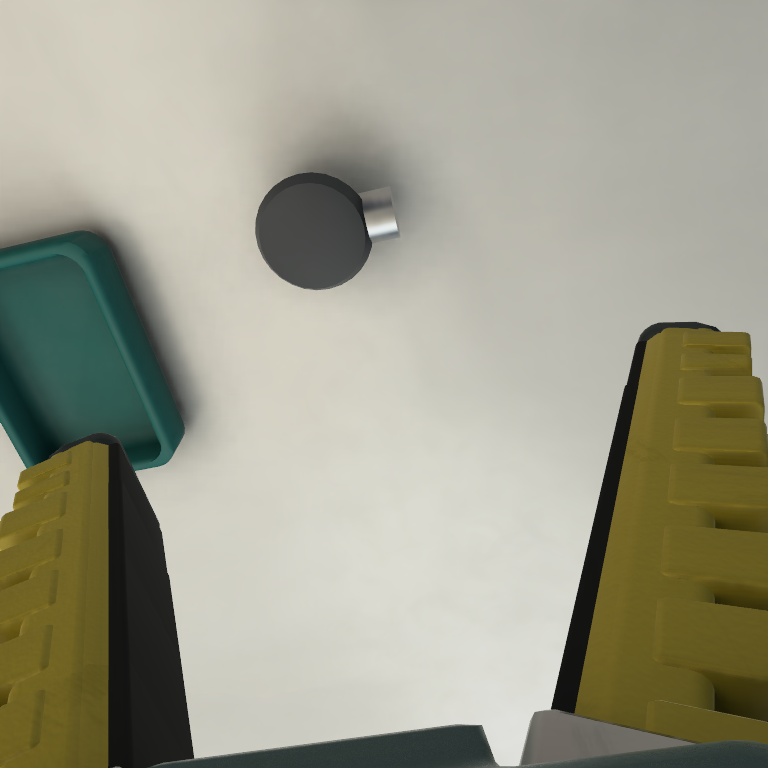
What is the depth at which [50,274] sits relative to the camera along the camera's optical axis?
0.311 metres

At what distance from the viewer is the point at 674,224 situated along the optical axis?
30.2 centimetres

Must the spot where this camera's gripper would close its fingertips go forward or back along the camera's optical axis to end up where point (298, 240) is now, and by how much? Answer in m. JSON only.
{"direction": "forward", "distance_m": 0.128}

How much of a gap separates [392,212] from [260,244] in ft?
0.185

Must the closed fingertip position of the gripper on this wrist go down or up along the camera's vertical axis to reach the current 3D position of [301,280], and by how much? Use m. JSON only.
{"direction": "up", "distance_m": 0.056}

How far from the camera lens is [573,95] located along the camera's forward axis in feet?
0.911

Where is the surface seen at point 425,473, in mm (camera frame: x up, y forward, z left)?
(-50, 367, -23)

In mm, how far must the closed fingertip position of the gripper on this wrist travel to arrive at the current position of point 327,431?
218

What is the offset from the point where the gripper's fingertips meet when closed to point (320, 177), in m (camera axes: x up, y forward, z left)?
(0.095, 0.122, 0.025)

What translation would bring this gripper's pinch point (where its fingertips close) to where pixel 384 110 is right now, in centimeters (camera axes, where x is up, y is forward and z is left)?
(13.0, 14.2, -0.1)

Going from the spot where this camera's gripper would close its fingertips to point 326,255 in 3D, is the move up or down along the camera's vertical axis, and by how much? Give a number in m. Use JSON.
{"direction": "up", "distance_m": 0.065}

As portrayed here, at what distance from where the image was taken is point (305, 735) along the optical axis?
0.472 metres

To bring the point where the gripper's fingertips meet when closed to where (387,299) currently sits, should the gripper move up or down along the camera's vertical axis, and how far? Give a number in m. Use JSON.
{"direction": "up", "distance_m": 0.053}

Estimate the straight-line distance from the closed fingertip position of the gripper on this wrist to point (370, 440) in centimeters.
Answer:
21.8

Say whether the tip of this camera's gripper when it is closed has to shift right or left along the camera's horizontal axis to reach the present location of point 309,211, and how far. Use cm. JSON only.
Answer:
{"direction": "left", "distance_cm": 2.9}

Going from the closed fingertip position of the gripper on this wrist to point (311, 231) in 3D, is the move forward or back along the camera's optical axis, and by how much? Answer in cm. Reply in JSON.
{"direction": "forward", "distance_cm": 12.7}

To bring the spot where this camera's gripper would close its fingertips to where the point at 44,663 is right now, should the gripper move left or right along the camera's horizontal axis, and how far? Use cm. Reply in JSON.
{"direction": "left", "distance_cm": 4.1}

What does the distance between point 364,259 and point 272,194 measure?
0.150ft

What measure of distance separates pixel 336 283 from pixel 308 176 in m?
0.045

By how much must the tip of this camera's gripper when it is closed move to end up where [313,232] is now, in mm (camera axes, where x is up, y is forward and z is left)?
(74, 127, 28)
